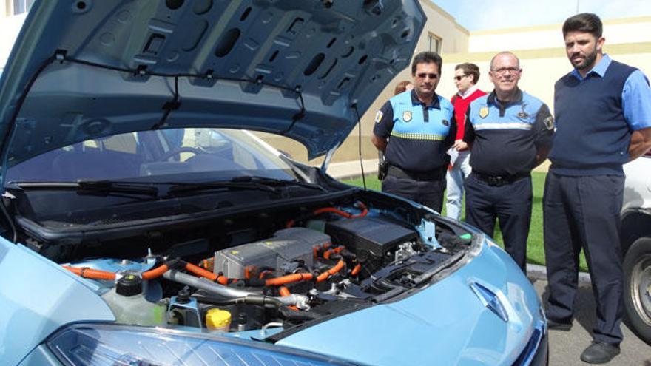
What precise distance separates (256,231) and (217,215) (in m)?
0.36

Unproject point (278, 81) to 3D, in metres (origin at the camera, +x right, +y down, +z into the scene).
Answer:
(-0.26, -0.57, 2.70)

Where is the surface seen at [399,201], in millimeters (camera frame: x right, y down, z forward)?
(464, 116, 3004)

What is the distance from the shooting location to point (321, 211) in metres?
2.72

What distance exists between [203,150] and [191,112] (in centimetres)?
41

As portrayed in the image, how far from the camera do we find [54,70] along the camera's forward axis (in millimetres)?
1742

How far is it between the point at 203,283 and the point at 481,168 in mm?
2400

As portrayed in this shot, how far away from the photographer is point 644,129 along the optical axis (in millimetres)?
2865

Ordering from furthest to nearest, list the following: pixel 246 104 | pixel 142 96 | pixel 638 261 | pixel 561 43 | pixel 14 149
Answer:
pixel 561 43 > pixel 638 261 > pixel 246 104 > pixel 142 96 > pixel 14 149

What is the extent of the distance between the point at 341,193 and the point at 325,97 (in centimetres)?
63

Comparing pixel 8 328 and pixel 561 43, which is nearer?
pixel 8 328

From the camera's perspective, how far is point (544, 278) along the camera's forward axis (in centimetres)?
441

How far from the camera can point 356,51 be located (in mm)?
2764

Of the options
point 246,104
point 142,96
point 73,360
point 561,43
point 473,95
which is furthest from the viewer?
point 561,43

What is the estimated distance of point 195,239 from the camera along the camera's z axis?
7.27ft

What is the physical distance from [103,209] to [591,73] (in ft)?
9.62

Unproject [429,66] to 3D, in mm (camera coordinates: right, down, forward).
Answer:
(801, -901, 3707)

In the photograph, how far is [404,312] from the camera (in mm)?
1561

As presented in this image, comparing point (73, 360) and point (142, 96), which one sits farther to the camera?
point (142, 96)

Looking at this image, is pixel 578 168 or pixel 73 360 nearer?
pixel 73 360

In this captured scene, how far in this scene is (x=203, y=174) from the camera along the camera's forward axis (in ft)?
8.58

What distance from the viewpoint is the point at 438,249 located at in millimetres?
2373

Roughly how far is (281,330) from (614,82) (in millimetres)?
2623
